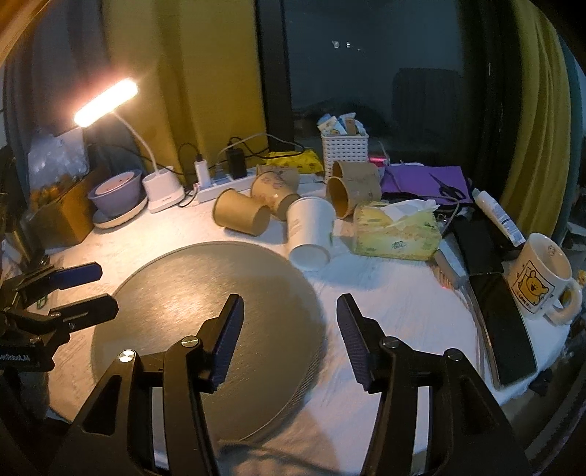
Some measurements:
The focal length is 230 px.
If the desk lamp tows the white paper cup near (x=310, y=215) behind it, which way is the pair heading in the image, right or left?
Left.
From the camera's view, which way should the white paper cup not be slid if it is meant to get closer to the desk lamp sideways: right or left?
Right.
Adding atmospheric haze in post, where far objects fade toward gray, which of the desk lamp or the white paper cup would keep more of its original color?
The white paper cup.
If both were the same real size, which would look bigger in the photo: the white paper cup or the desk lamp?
The white paper cup.
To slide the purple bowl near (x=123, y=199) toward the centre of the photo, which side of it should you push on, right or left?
Left.
